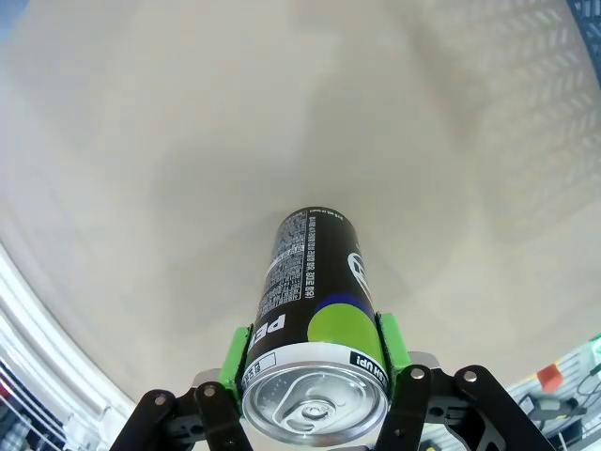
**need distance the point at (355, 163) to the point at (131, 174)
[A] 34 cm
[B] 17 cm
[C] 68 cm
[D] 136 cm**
B

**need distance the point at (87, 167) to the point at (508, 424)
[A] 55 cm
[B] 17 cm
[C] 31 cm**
C

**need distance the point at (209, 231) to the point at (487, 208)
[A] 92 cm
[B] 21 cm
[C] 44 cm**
B

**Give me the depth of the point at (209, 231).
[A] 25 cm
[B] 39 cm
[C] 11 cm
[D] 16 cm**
A

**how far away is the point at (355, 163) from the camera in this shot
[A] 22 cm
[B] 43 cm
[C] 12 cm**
A

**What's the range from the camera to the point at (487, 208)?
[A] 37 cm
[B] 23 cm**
B

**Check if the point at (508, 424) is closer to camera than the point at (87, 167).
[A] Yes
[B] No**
A

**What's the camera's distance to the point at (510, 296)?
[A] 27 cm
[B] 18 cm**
A

